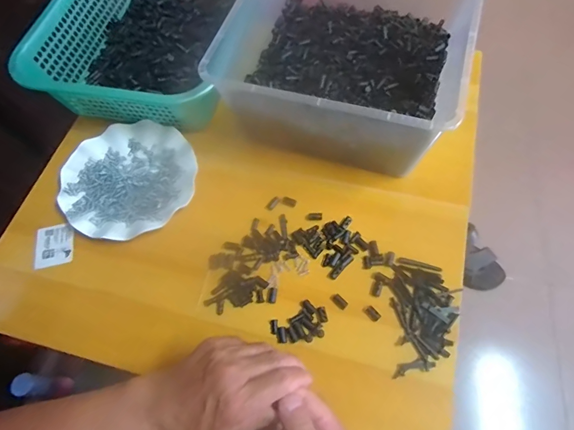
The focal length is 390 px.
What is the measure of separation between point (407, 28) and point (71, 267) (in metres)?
0.569

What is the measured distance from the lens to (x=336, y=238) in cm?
49.6

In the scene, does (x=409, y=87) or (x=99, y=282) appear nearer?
(x=99, y=282)

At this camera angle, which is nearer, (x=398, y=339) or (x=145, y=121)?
(x=398, y=339)

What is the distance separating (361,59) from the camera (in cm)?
56.7

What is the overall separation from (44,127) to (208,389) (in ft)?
2.314

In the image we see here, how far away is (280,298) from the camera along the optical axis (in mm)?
466

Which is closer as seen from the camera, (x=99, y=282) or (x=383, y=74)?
(x=99, y=282)

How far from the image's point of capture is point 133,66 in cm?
62.0

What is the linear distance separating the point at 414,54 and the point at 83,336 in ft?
1.867

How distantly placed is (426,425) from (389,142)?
0.317 m

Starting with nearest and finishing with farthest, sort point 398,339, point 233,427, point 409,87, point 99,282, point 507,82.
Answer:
point 233,427, point 398,339, point 99,282, point 409,87, point 507,82

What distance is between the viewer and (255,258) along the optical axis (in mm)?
489

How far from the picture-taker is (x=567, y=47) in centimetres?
122.2

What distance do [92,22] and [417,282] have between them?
2.146 ft

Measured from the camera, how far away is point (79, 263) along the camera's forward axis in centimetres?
50.6

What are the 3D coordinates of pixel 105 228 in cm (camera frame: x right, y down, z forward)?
(-23.5, 1.8, 50.8)

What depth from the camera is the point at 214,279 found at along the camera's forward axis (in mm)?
479

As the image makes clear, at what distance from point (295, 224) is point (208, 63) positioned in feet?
0.730

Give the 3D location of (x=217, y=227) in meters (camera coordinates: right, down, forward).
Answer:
(-0.089, 0.016, 0.504)

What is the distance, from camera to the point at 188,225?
1.661 ft

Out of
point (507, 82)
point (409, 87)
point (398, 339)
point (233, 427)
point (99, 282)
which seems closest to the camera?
point (233, 427)

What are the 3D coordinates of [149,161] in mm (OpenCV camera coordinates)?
(-198, -76, 563)
